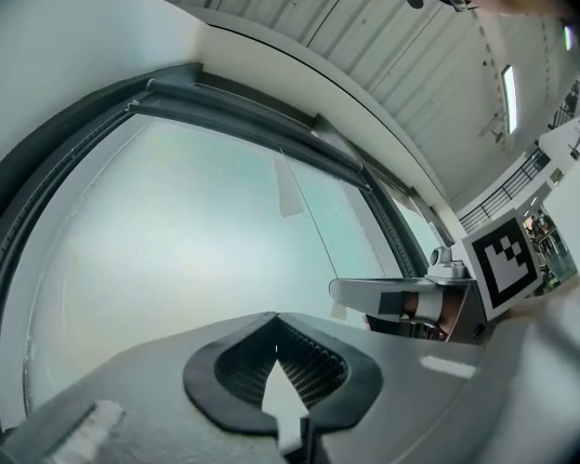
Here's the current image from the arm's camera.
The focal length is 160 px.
the point at (404, 172) z-depth:
1.63 m
Euclidean the point at (298, 235)–the point at (162, 133):
0.42 m
the point at (298, 235) range from camera:
0.35 m
the point at (162, 133) compared to the point at (277, 154), nearer:
the point at (162, 133)
nearest to cam (the point at (359, 104)|the point at (303, 215)):
the point at (303, 215)
the point at (236, 210) camera range:
0.30 m
